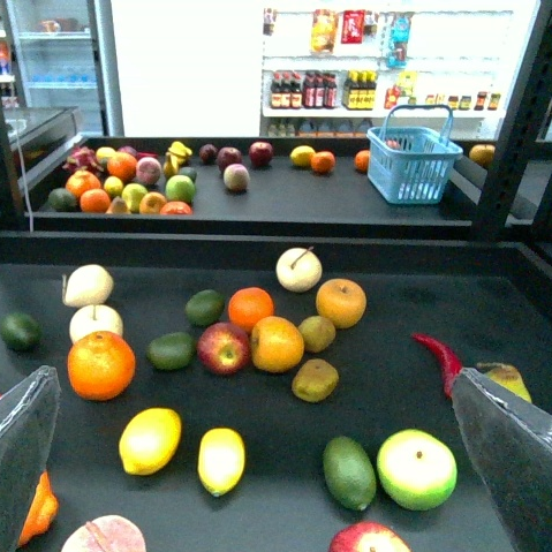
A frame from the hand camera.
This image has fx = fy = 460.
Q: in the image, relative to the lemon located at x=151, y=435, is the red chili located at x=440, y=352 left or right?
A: Right.
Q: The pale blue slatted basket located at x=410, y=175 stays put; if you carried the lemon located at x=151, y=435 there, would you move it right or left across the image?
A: Right.
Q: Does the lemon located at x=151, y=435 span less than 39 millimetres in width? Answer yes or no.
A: No.
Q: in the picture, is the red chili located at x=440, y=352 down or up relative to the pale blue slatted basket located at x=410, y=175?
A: Down.
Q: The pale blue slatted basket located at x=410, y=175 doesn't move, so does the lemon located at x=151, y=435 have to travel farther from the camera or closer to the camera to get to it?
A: Farther.
